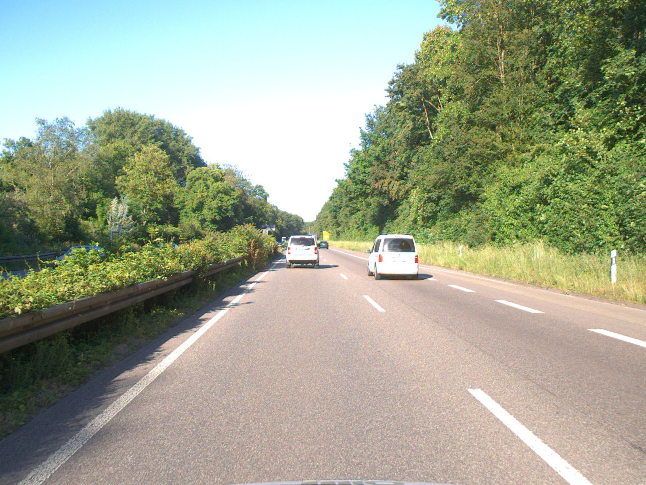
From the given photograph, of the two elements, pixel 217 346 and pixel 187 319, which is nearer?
pixel 217 346

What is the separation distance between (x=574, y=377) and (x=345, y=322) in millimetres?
5495

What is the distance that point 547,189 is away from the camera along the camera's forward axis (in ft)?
94.1

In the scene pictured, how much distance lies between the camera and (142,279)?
35.1 ft

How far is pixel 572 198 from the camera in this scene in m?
27.1

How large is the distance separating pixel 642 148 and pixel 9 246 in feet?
122

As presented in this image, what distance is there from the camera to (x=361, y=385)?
22.8 feet

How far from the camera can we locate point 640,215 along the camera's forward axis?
865 inches

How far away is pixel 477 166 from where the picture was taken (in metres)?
44.1

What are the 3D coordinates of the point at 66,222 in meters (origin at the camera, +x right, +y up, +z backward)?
(-23.65, 1.74, -59.99)

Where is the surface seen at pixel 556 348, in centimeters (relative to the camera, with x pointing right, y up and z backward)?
(343, -148, -962)

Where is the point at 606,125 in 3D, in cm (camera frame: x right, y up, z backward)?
(1195, 468, -2757)

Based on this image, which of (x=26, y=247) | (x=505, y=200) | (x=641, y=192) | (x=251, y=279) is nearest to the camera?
(x=641, y=192)

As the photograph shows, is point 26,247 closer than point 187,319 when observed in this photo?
No

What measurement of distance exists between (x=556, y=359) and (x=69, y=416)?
6.13 meters

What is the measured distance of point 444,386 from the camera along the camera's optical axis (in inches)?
274

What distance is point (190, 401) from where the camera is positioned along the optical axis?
6266 mm

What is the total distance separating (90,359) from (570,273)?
1820cm

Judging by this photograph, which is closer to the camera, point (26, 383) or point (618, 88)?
point (26, 383)

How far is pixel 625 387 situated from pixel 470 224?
1443 inches

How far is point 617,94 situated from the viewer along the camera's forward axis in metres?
27.1

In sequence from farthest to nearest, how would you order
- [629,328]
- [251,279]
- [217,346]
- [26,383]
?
[251,279] → [629,328] → [217,346] → [26,383]

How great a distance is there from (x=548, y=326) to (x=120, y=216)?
68437mm
